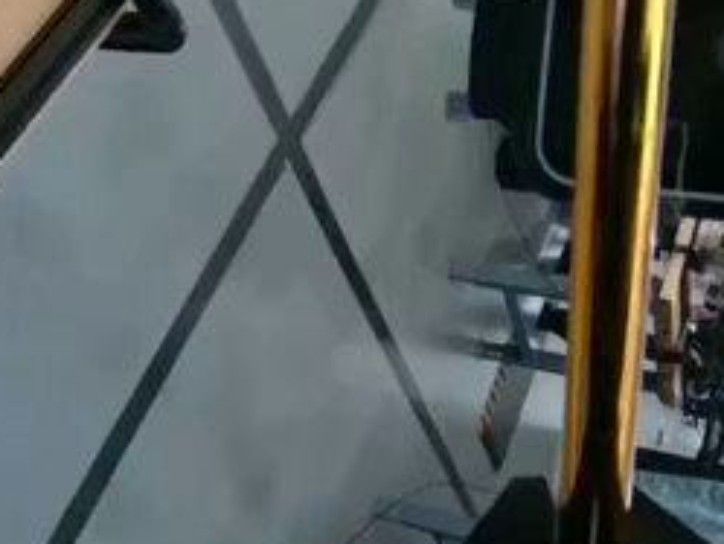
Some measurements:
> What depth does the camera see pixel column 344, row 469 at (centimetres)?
Estimated at 299.6 centimetres.
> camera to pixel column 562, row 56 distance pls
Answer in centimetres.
The camera is 17.4 centimetres from pixel column 562, row 56.
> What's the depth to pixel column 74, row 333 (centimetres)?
Somewhere near 188.5 centimetres.
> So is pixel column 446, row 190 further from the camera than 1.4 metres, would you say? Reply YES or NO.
YES
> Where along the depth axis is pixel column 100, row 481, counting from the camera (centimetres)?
Maybe 199.2 centimetres.
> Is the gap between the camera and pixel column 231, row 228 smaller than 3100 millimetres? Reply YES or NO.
YES
